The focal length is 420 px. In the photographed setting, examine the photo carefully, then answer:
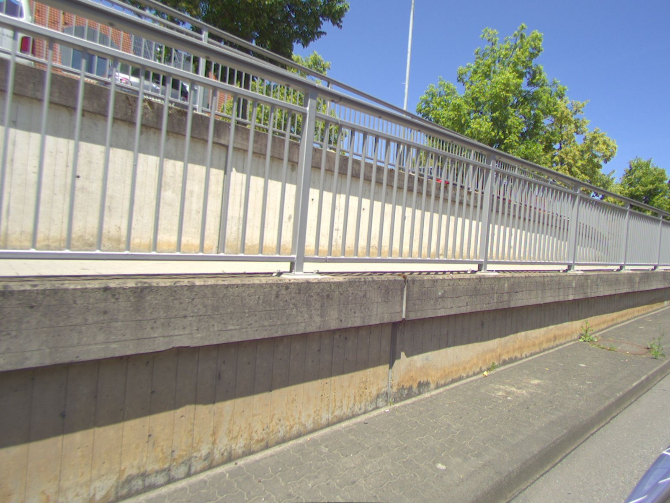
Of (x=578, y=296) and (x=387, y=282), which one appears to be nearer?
(x=387, y=282)

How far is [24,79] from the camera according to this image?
186cm

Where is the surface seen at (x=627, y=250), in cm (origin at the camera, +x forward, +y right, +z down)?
(753, 537, -1)

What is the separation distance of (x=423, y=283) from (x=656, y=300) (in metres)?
7.96

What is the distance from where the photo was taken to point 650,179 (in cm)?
3351

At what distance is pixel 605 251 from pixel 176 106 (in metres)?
7.08

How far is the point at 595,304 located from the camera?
635cm

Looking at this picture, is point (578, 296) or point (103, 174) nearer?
point (103, 174)

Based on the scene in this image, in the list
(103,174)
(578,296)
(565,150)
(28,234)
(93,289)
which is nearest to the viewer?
(93,289)

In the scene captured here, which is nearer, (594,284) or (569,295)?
(569,295)

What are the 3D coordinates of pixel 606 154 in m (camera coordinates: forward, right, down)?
(24.00, 15.88, -5.48)

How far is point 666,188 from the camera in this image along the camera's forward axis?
33.2 m

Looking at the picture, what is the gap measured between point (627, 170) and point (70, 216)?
141ft

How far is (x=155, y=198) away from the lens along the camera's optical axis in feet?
18.6

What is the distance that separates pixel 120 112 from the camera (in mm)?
2142

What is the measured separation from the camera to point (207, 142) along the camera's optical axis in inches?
241

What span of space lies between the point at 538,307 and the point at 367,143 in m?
3.27

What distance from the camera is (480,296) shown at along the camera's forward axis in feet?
13.3

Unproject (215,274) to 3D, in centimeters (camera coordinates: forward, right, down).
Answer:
(268, -77, 14)

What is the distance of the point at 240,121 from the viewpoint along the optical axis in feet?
8.27

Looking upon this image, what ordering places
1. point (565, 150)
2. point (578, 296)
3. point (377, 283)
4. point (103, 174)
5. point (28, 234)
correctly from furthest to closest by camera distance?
point (565, 150) > point (578, 296) > point (103, 174) > point (28, 234) > point (377, 283)

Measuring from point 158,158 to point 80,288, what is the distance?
4204mm

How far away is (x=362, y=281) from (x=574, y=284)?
3.93 metres
